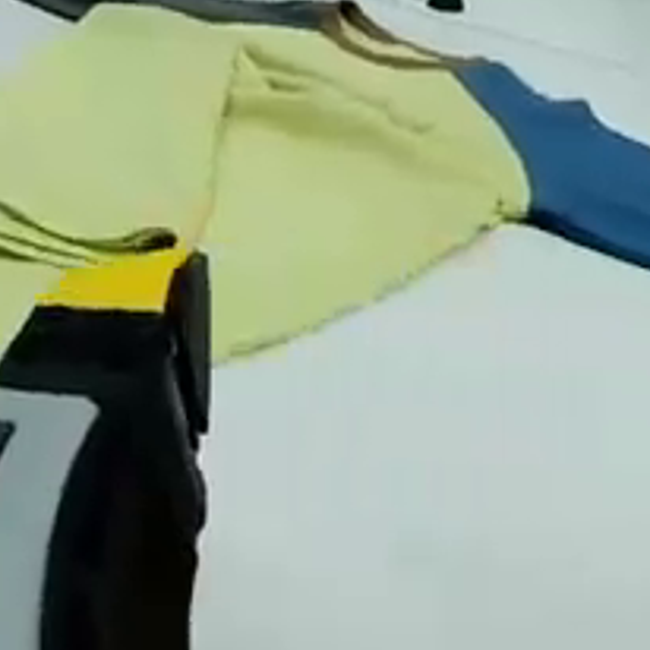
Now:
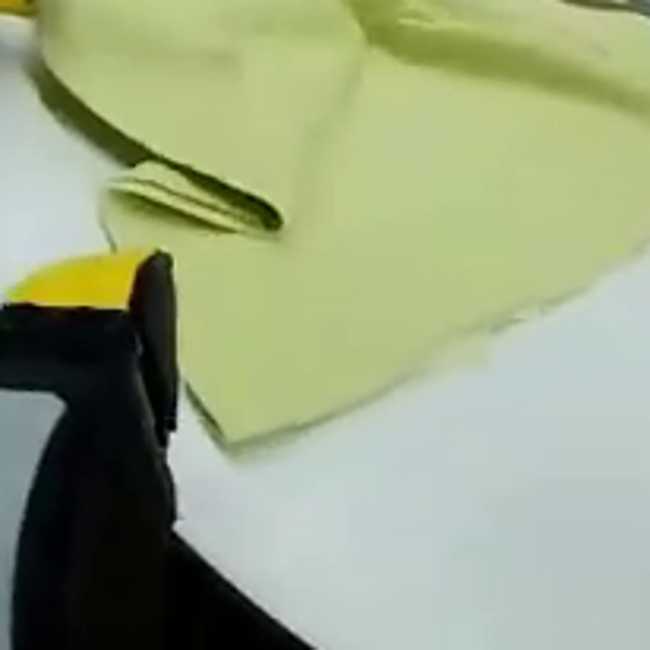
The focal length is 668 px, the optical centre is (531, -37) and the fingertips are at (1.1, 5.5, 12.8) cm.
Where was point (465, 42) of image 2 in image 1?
[281, 102]
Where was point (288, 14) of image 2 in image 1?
[127, 80]
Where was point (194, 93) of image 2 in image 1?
[39, 154]
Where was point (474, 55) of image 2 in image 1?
[287, 114]
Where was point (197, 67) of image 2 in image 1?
[43, 131]
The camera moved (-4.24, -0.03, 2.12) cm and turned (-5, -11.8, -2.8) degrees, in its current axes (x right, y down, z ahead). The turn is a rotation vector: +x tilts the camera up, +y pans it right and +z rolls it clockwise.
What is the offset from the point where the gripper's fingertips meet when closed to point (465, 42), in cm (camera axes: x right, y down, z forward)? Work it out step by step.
In image 1: (281, 102)
Lens distortion: too large to triangulate
Depth ≈ 34.5 cm
Right of the camera = (x − centre x) × depth / focal length = (465 − 531) × 34.5 / 668 = -3.4 cm
Down from the camera = (y − centre y) × depth / focal length = (42 − (-37)) × 34.5 / 668 = 4.1 cm
From the fingertips = (right, down, depth) − fingertips = (-3.4, 4.1, 34.5) − (1.1, 5.5, 12.8) = (-4.5, -1.4, 21.7) cm
Is that point where the fingertips would close? no
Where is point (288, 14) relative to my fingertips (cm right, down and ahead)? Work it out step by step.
In image 1: (127, 80)
Lens distortion: too large to triangulate
Depth ≈ 31.7 cm
Right of the camera ≈ -12.1 cm
Down from the camera ≈ 2.5 cm
From the fingertips = (right, down, depth) − fingertips = (-12.1, 2.5, 31.7) − (1.1, 5.5, 12.8) = (-13.2, -3.0, 18.9) cm
Is that point where the fingertips would close? no
